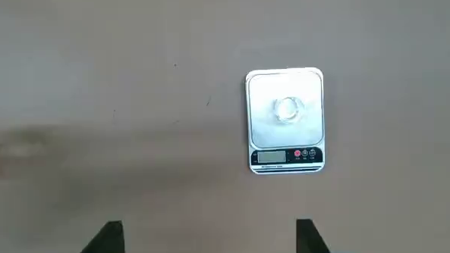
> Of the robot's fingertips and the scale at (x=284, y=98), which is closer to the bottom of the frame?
The robot's fingertips are nearer the bottom of the frame than the scale at (x=284, y=98).
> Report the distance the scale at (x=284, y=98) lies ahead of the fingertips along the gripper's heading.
Estimated 402 mm.
